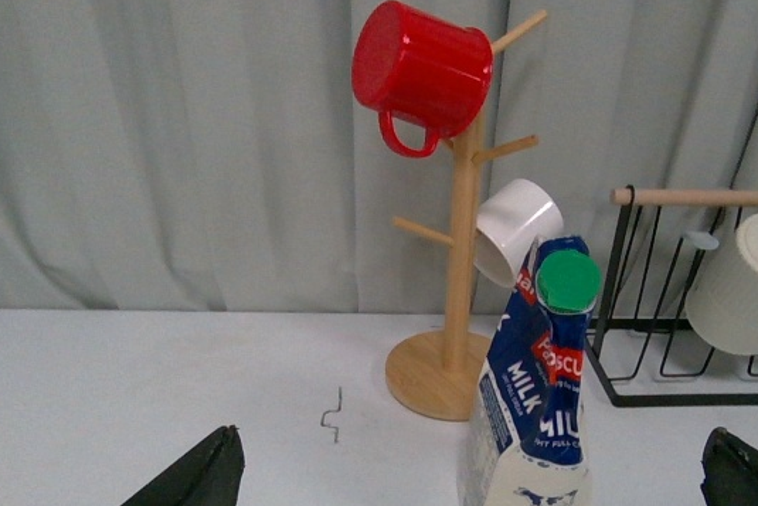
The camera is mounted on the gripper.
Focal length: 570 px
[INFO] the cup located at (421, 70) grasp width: 91 mm
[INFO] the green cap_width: 30 mm
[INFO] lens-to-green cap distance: 281 mm
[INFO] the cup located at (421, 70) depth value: 350 mm
